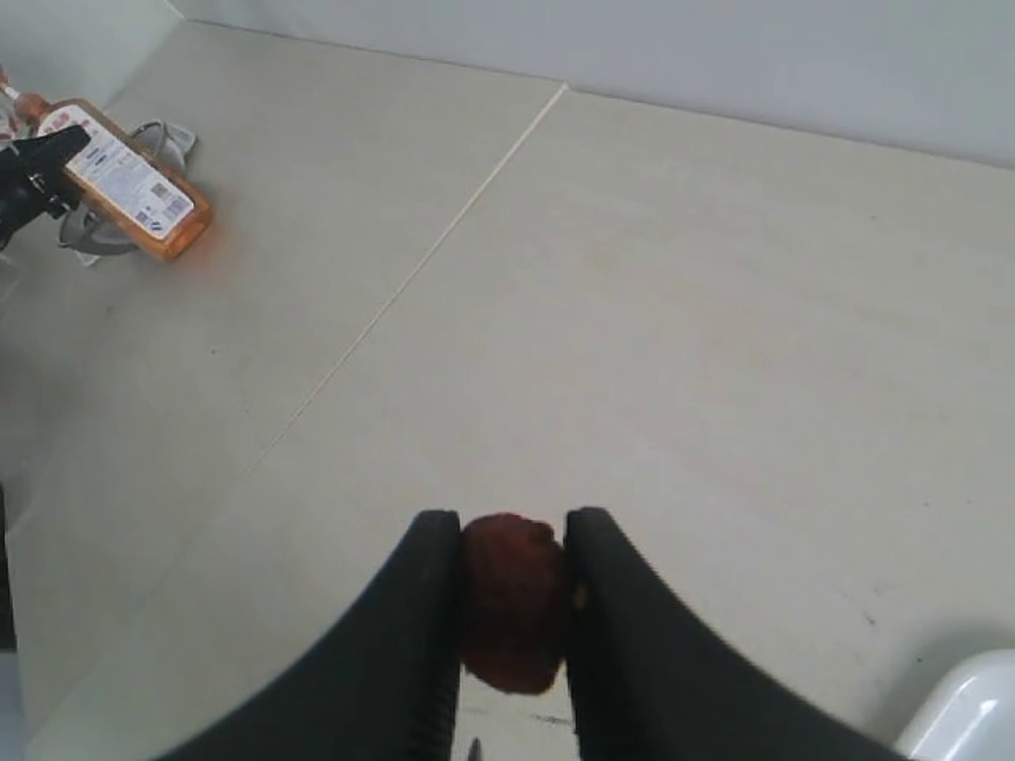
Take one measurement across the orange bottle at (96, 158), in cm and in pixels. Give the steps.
Actual size ≈ 8.1 cm
Opposite edges: (76, 182), (120, 130)
Size in pixels = sqrt((120 - 76)^2 + (182 - 130)^2) = 68 px
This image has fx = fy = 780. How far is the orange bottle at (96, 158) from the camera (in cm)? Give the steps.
Depth = focal length * actual size / size in pixels = 780 * 8.1 / 68 = 92.9 cm
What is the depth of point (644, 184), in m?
0.555
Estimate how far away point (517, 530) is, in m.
0.115
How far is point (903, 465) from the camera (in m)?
0.352
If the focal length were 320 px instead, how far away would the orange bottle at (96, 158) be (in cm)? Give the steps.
Depth = focal length * actual size / size in pixels = 320 * 8.1 / 68 = 38.1 cm
